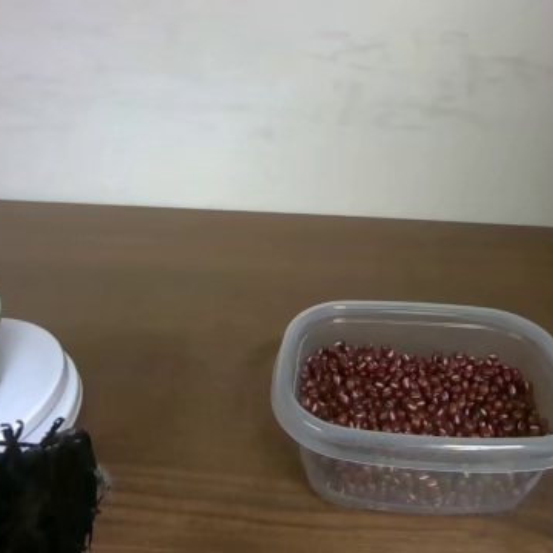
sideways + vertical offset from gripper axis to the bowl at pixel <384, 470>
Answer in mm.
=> 20 millimetres right / 113 millimetres down.
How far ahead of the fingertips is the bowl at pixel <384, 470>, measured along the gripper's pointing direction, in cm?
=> 10.7 centimetres.
